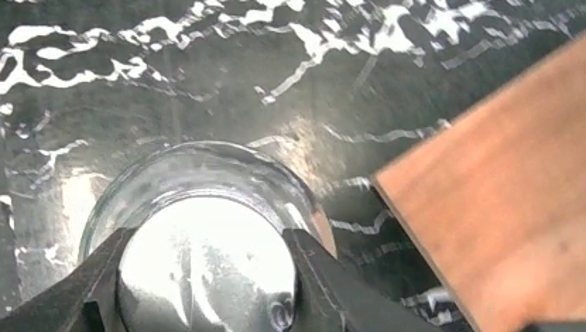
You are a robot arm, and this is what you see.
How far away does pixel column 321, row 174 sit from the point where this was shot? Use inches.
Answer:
Roughly 14.4 in.
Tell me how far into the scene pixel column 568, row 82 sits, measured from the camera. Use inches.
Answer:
The depth is 14.7 in.
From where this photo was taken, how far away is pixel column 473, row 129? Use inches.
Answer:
Approximately 14.4 in.
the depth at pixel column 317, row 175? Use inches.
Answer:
Maybe 14.3 in.
